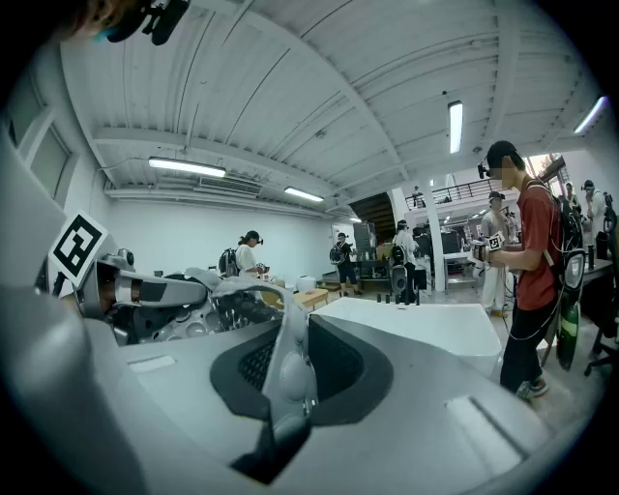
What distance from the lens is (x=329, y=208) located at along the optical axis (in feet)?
15.442

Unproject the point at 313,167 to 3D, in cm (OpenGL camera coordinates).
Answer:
(10.6, 155.3, -269.4)

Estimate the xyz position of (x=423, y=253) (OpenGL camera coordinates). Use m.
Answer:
(2.598, -0.186, -2.798)

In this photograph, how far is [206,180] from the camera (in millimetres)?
2169

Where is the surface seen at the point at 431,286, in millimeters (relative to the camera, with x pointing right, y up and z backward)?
(2863, -955, -2717)

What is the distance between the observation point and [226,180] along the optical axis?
236.9cm

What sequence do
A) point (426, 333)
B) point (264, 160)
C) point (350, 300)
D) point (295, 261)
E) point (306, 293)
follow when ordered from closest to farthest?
point (426, 333), point (350, 300), point (264, 160), point (306, 293), point (295, 261)

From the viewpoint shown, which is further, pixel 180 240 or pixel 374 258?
pixel 374 258

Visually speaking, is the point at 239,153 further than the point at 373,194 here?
No

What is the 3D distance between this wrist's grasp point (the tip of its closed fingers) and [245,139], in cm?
243.9

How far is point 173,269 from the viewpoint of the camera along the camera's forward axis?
2.273 m

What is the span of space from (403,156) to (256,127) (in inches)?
104.64

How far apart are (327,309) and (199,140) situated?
106.49 inches

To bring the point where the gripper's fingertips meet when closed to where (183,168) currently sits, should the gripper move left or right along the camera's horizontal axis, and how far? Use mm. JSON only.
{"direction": "left", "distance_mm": 1749}

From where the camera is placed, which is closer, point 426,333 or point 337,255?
point 426,333

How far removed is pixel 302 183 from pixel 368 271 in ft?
9.189

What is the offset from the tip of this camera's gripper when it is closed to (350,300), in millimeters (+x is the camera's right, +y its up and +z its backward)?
(509, -600, -1534)

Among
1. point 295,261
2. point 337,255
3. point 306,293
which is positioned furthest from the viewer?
point 295,261

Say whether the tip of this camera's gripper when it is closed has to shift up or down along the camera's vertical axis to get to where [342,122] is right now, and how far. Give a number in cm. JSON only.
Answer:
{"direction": "up", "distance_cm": 172.8}

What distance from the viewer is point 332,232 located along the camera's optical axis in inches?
213.20

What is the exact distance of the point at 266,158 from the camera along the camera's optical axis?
2186mm

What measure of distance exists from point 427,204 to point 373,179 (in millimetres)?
1437

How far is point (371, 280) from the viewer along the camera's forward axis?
346.1cm

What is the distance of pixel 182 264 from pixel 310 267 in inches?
140.83

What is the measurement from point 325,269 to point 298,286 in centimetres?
151.5

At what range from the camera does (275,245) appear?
3.963 meters

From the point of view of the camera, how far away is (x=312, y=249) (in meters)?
4.942
